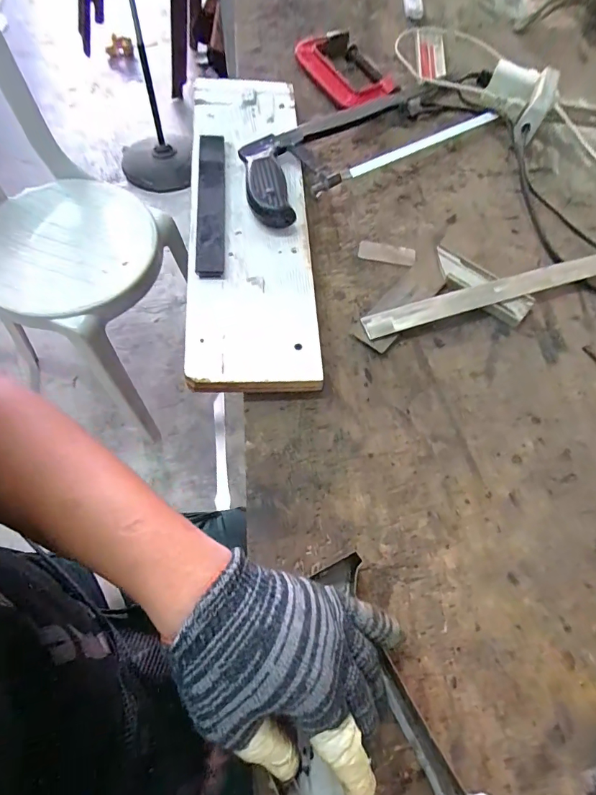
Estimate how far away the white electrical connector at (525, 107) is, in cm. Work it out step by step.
Endpoints: (552, 68), (515, 138)
Real size ≈ 9.8 cm
Size in the image = √((552 − 515)² + (138 − 68)²) = 79 px
Focal length ≈ 430 px
Depth = focal length × real size ÷ size in the image = 430 × 9.8 ÷ 79 = 53.3 cm
